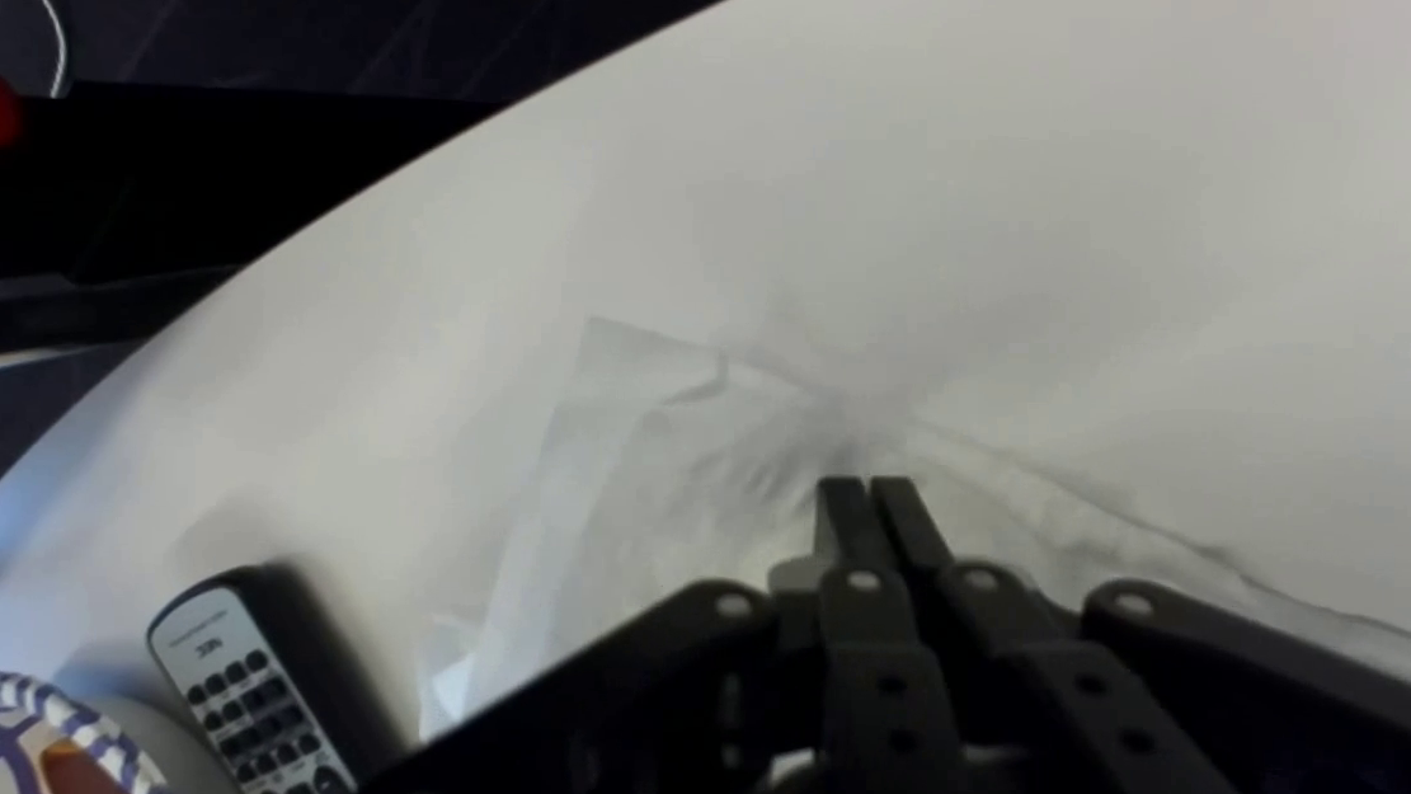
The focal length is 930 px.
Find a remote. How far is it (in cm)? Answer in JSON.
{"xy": [252, 654], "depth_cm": 24.6}
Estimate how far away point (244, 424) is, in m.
0.26
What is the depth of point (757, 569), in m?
0.20
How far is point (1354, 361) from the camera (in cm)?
15.3
